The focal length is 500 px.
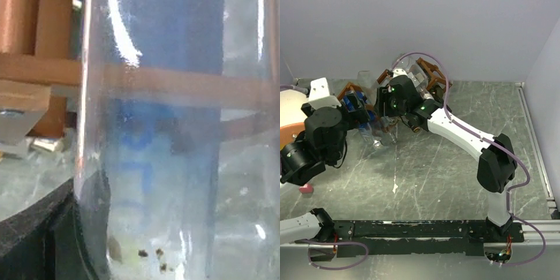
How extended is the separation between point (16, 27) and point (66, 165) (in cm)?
28.3

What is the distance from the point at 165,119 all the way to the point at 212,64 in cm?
1.6

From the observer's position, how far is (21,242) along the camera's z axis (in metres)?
0.095

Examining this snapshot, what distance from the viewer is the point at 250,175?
0.110 m

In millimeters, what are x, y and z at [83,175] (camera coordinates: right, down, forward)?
(-13, 8, 121)

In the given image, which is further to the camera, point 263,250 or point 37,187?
point 37,187

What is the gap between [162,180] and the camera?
109 mm

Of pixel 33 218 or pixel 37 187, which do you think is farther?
pixel 37 187

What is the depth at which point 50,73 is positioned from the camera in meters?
0.166

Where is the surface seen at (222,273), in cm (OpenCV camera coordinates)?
(1.8, 2.9, 10.8)

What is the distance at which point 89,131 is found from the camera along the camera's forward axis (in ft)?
0.393

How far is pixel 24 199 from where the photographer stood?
1.519 ft

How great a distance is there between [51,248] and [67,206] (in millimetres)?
18

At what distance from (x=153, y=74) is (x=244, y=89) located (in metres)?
0.021

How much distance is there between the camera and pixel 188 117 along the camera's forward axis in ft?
0.360

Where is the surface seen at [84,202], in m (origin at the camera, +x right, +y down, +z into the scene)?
(-0.012, 0.014, 0.118)

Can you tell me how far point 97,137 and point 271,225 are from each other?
44mm

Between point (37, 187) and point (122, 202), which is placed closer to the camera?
point (122, 202)

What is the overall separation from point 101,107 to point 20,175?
366 millimetres

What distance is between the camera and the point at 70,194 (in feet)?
0.424

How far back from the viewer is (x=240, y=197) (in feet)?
0.358
